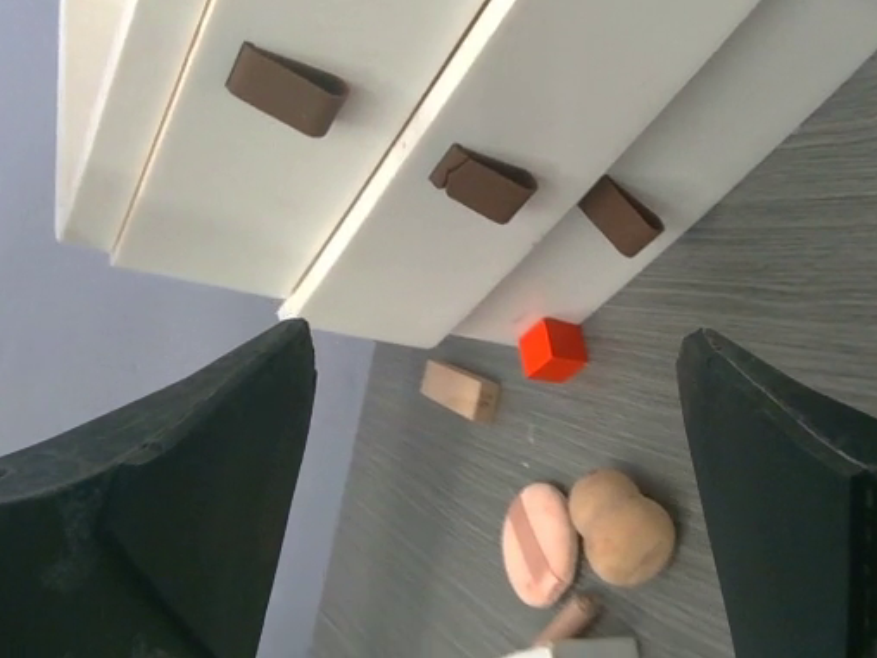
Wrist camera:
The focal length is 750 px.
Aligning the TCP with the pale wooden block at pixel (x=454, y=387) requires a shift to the left.
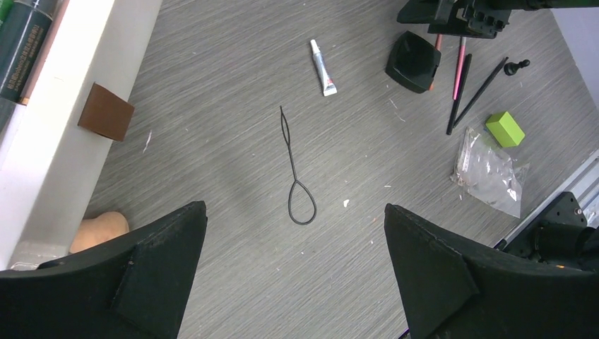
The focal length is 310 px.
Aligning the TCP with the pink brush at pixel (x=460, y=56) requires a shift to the right.
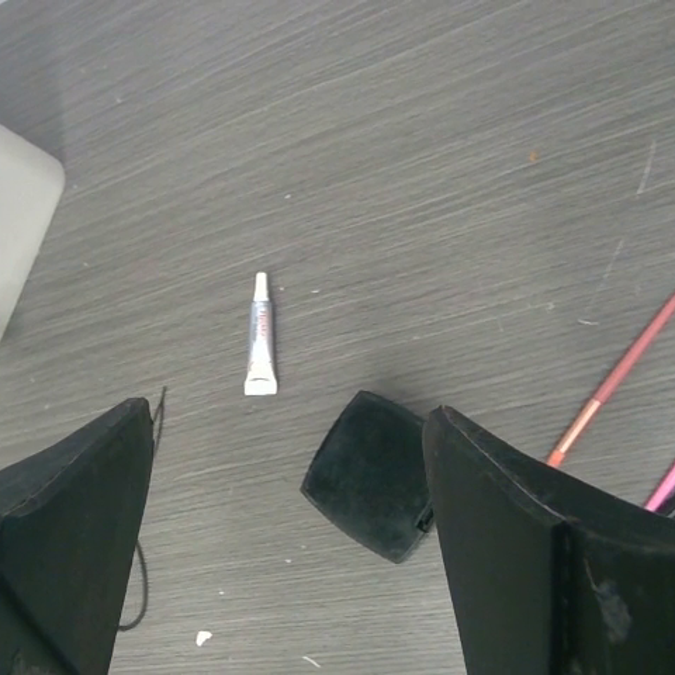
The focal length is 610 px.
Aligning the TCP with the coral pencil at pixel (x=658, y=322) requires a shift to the right.
